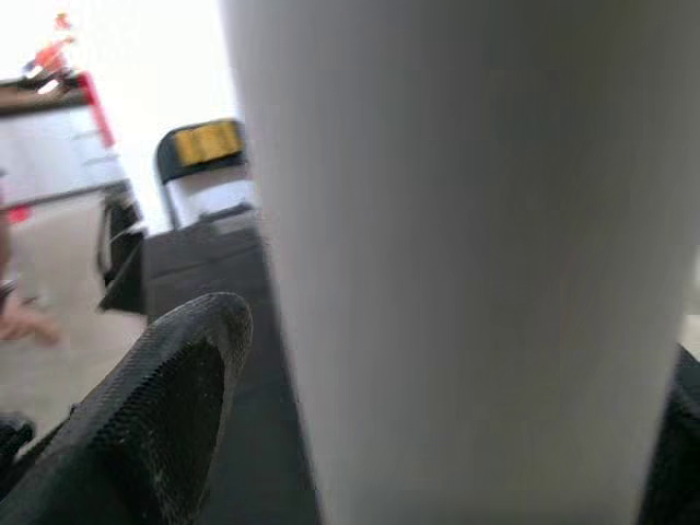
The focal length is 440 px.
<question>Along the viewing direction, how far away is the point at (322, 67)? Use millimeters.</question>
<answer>36 mm</answer>
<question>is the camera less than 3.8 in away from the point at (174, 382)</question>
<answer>Yes</answer>
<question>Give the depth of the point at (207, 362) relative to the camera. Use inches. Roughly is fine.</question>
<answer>3 in</answer>
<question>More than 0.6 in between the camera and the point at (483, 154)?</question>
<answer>Yes</answer>
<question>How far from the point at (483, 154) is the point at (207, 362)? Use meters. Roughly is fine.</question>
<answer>0.06 m</answer>
